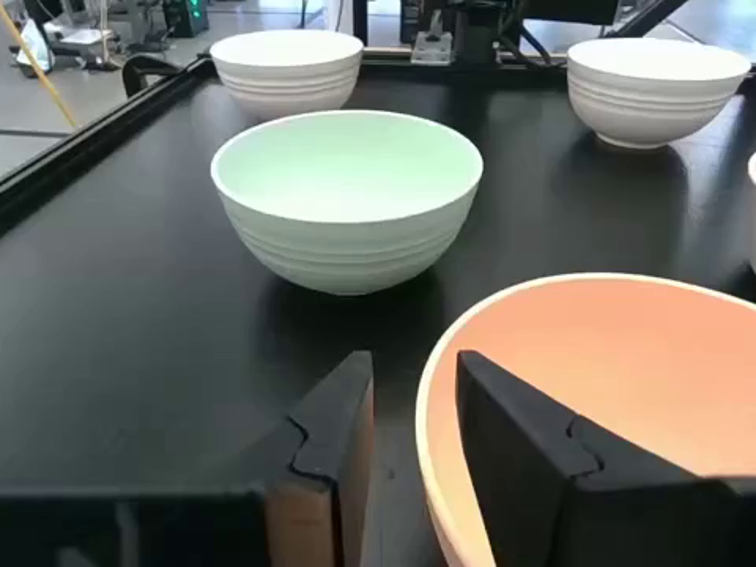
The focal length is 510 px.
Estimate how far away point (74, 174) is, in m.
0.443
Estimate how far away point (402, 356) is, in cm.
27.0
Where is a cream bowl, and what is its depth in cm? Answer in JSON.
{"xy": [651, 85], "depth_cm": 40.9}
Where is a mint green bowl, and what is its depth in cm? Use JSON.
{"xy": [345, 183], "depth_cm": 35.6}
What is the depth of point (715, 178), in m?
0.430
